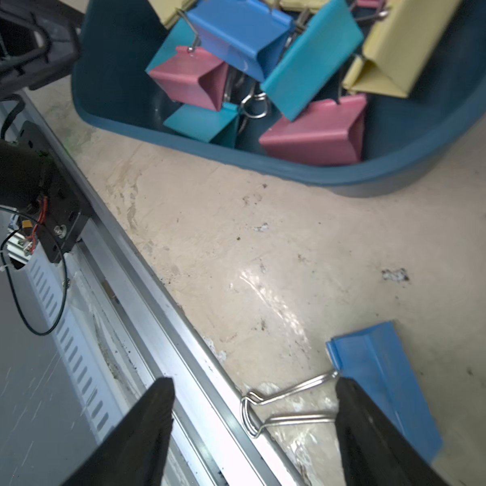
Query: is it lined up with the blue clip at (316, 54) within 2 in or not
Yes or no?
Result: no
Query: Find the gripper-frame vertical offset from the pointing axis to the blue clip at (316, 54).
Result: 4.1 in up
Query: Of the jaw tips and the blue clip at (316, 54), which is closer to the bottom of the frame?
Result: the jaw tips
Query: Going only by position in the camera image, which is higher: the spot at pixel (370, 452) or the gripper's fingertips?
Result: the gripper's fingertips
